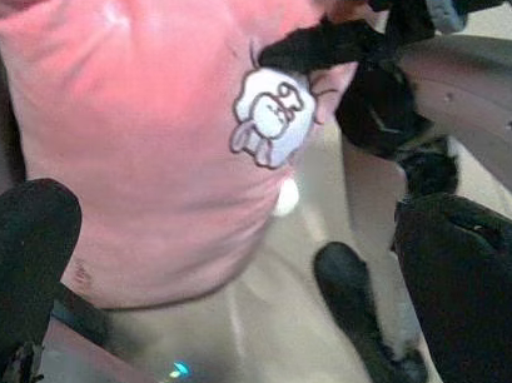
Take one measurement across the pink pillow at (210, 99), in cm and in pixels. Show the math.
True size ~ 25.1 cm
Opposite edges: (22, 147), (349, 65)
Size in pixels = sqrt((349 - 22)**2 + (147 - 65)**2) = 337 px
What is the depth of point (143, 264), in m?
0.464
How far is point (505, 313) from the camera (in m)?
0.071
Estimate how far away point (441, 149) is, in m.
0.415
